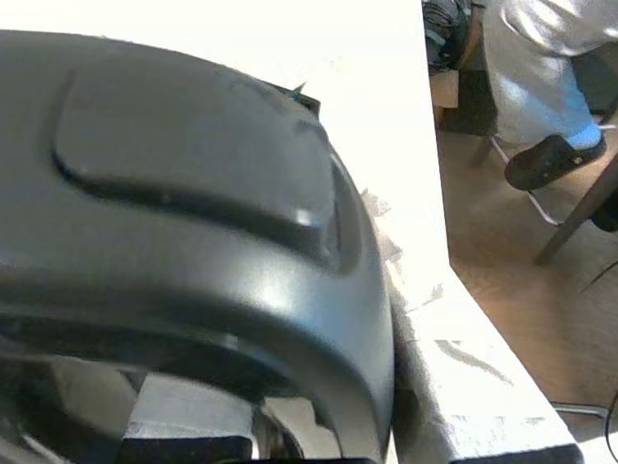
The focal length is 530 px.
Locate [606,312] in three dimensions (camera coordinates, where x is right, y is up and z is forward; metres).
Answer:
(0.754, -0.205, 1.414)

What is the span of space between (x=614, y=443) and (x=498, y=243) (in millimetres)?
632

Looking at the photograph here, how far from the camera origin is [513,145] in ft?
4.891

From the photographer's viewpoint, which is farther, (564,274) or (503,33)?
(564,274)

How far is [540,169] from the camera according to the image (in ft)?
4.573

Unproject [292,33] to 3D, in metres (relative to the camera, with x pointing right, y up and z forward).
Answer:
(-0.020, 0.230, 0.615)

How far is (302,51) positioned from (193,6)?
157 millimetres

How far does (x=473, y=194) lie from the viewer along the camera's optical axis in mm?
1605

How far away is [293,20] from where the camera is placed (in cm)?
63.0

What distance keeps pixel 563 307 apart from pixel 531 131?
17.98 inches

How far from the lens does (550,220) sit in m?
1.417

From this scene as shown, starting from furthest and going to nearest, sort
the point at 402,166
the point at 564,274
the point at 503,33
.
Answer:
the point at 564,274, the point at 503,33, the point at 402,166

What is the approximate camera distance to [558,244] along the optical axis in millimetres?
1433

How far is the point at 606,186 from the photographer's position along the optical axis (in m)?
1.265

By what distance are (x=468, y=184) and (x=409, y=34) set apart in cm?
107.0

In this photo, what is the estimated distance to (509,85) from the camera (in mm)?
1271

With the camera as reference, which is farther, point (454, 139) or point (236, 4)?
point (454, 139)

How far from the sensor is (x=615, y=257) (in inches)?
59.58

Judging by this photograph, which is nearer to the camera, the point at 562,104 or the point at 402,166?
the point at 402,166

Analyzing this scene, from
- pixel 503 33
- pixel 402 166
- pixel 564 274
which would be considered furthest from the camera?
pixel 564 274

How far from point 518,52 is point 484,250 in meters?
0.536

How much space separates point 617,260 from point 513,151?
0.403 meters

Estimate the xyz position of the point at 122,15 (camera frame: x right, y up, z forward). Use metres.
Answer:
(-0.225, 0.260, 0.620)
